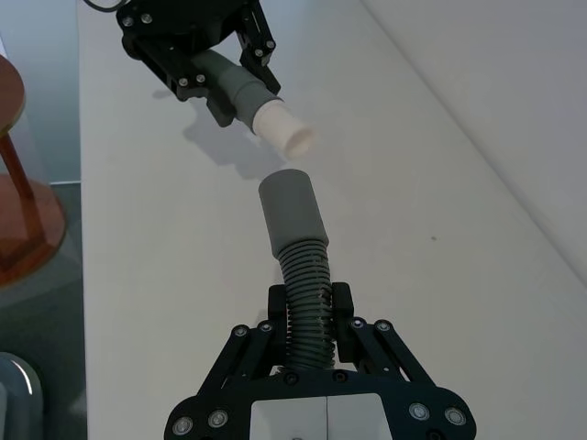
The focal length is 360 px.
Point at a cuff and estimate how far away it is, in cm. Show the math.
Location: (289, 214)
Endpoints: (265, 218), (316, 204)
Span in the image = √((316 − 265)² + (218 − 204)²) = 53 px
Real span ≈ 2.5 cm
Distance = focal length × real span ÷ span in the image = 360 × 2.5 ÷ 53 = 17.0 cm
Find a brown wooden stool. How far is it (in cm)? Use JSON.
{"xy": [23, 175], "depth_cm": 102.9}
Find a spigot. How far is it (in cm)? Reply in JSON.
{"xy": [285, 131], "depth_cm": 19.9}
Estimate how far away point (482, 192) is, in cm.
41.1
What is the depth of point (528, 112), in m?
0.412
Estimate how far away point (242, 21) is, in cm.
23.4
